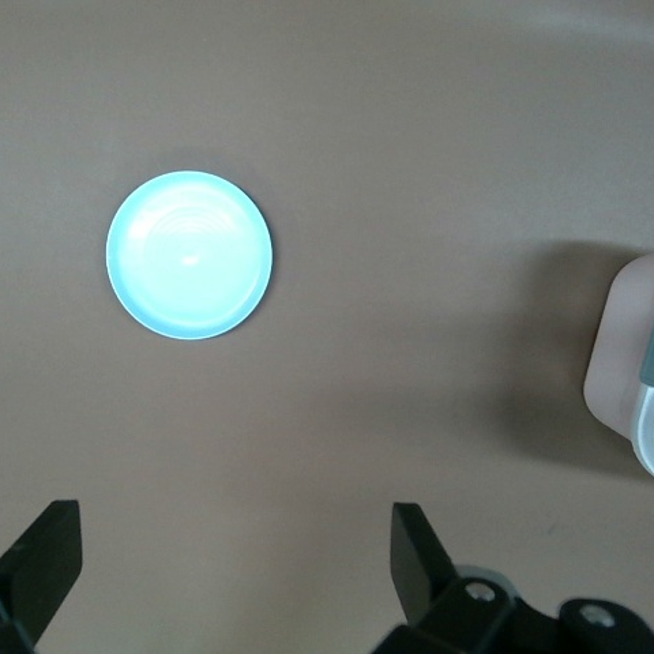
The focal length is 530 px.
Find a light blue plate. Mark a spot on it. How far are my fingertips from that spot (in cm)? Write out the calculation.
Where the fingertips would meet: at (235, 532), depth ~ 16.4 cm
Light blue plate: at (190, 252), depth ~ 59.4 cm
Forward = object depth - fingertip depth = 59.4 - 16.4 = 43.0 cm
Right of the fingertips ~ -7.8 cm
Down from the fingertips ~ -15.2 cm
Straight-line distance = sqrt(forward**2 + right**2 + down**2) = sqrt(43.0**2 + (-7.8)**2 + (-15.2)**2) = 46.3 cm
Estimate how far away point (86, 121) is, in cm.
58.8
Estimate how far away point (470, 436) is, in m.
0.617
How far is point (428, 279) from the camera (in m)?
0.595
